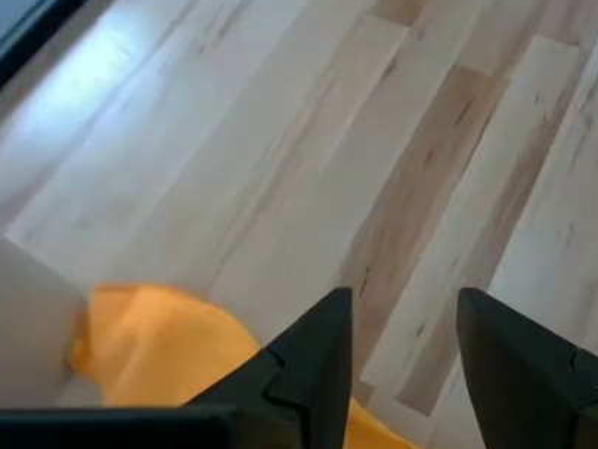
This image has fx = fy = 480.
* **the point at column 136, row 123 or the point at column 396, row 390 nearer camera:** The point at column 396, row 390
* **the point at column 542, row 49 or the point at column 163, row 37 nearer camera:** The point at column 542, row 49
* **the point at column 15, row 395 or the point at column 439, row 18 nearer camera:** The point at column 15, row 395
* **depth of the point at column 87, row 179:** 374mm
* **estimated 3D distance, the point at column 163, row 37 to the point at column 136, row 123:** 86mm
